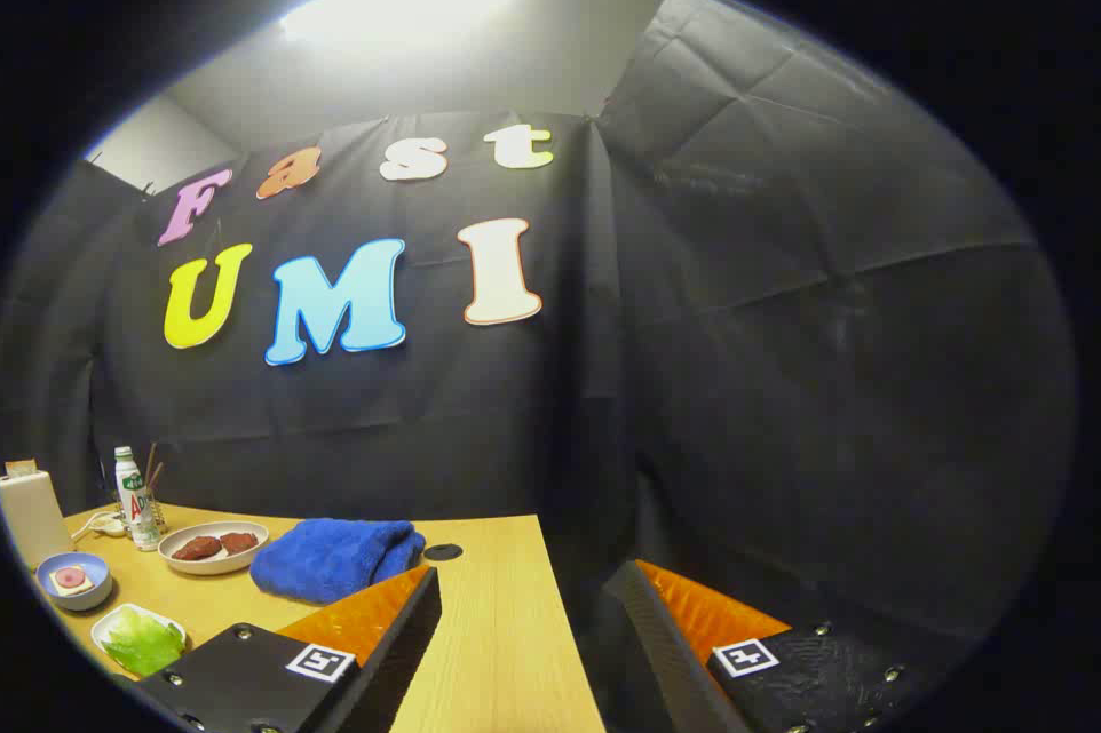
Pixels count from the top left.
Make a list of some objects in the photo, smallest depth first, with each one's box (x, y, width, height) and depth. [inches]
blue towel: [249, 518, 176, 87], 13.0 in
blue letter m: [266, 239, 139, 127], 27.5 in

